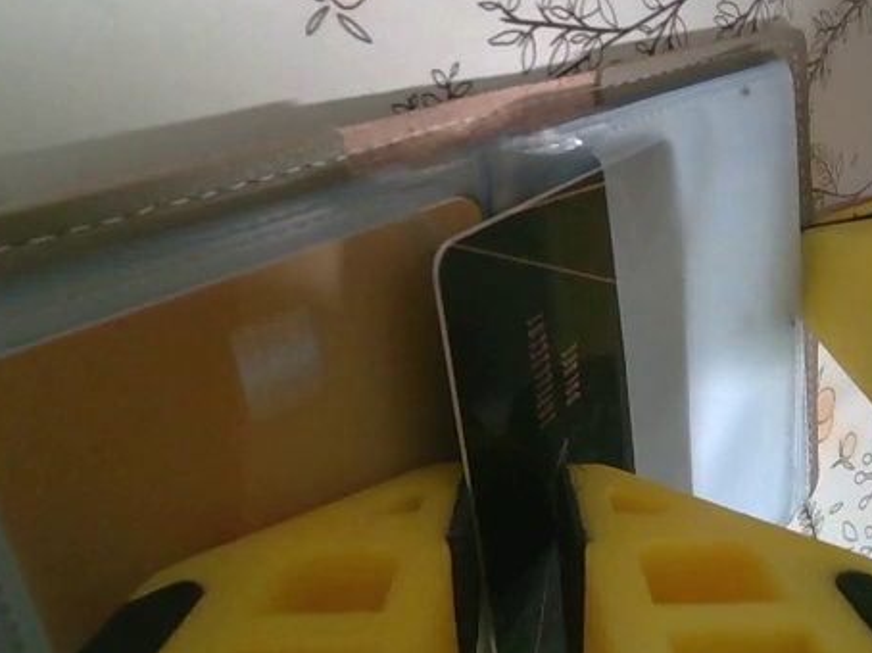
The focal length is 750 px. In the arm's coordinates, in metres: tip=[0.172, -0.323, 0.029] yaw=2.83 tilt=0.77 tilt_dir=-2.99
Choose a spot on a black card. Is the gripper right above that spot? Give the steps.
Black card: at (529, 279)
Going straight down, the gripper lands at: (518, 497)
Error right in the image ≈ -0.001 m
Error up in the image ≈ 0.028 m
Image right, in the arm's axes = (cos(yaw), sin(yaw)) = (cos(2.83), sin(2.83)) = (-0.952, 0.307)
Image up, in the arm's axes = (-sin(yaw), cos(yaw)) = (-0.307, -0.952)
Move = error right * image right + error up * image up = -0.001 * (-0.952, 0.307) + 0.028 * (-0.307, -0.952) = (-0.008, -0.027) m
New position = tip + move = (0.172, -0.323) + (-0.008, -0.027) = (0.164, -0.350) m
Distance to move = sqrt((-0.008)^2 + (-0.027)^2) = 0.028 m
Lined up (within 0.02 m)? 0.028 >= 0.02, so no
